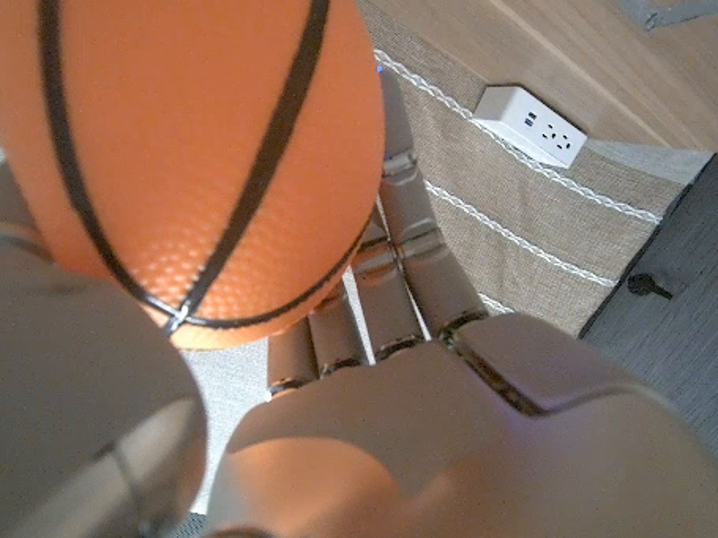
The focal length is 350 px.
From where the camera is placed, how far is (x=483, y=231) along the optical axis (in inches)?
20.95

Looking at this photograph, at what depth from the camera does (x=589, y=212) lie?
54.3 cm

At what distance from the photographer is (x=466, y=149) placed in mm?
490

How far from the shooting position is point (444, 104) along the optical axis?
0.468 metres

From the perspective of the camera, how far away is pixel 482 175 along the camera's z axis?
0.504 m

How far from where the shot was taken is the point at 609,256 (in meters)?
0.578

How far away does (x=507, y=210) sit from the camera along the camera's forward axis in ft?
1.727

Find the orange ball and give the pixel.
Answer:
[177,138]
